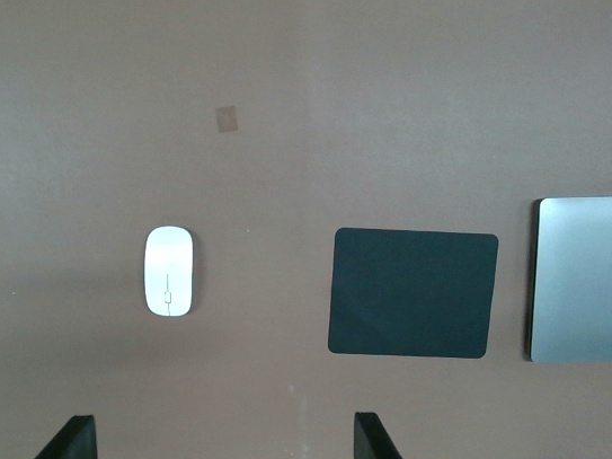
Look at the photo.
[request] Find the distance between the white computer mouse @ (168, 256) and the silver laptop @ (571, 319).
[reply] distance from the white computer mouse @ (168, 256) to the silver laptop @ (571, 319) is roughly 51.7 cm
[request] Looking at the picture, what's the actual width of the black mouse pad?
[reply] The width across the black mouse pad works out to 20.4 cm.
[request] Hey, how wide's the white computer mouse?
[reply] In reality, the white computer mouse is 5.8 cm wide.
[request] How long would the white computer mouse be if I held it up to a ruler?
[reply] Taking its longest dimension, the white computer mouse measures about 11.0 cm.
